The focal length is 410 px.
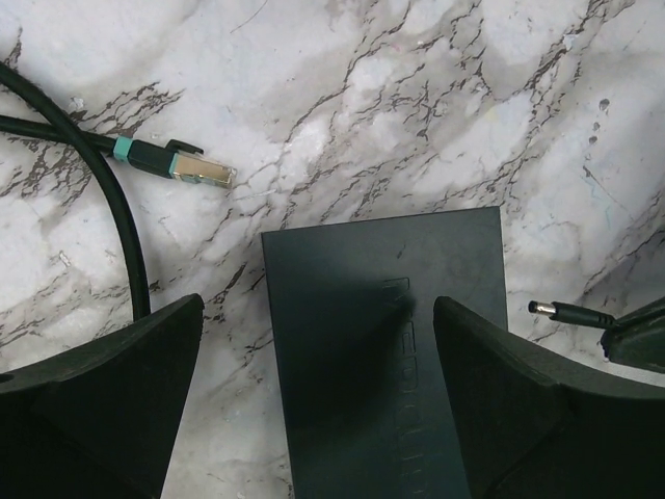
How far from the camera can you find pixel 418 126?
186mm

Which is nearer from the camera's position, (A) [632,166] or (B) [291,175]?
(B) [291,175]

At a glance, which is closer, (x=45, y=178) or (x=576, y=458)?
(x=576, y=458)

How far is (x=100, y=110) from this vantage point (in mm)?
156

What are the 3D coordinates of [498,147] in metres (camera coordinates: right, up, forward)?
(0.078, 0.052, 0.196)

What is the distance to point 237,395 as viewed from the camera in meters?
0.175

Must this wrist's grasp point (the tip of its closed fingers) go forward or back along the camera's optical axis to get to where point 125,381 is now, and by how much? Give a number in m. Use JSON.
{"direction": "back", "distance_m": 0.055}

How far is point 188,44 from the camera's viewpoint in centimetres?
16.2

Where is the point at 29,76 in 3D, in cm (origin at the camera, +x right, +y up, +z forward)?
(-11.4, 6.6, 15.0)

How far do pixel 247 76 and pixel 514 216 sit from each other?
14.0 cm

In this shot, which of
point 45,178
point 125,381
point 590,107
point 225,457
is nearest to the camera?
point 125,381

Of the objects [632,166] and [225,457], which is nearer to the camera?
[225,457]

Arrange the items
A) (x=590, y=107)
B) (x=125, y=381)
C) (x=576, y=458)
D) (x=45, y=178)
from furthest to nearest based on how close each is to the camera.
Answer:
(x=590, y=107), (x=45, y=178), (x=125, y=381), (x=576, y=458)

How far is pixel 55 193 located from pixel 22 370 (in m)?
0.096

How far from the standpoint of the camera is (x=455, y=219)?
6.53 inches

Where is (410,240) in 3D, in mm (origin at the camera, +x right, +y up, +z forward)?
(30, 5, 162)

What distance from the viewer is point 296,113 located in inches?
6.83

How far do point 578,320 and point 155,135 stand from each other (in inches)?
7.43

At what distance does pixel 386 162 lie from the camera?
0.603ft

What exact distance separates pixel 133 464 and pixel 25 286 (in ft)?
0.318

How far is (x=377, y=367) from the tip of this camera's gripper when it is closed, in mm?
37

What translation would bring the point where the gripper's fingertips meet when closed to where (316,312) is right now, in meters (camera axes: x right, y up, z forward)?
(-0.001, -0.003, 0.005)

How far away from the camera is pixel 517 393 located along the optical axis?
82 millimetres

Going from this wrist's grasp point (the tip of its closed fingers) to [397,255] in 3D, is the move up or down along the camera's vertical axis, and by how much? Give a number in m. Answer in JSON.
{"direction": "up", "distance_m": 0.019}

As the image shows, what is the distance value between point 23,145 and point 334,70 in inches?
4.94

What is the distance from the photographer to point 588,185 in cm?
20.9

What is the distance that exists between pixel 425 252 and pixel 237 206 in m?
0.080
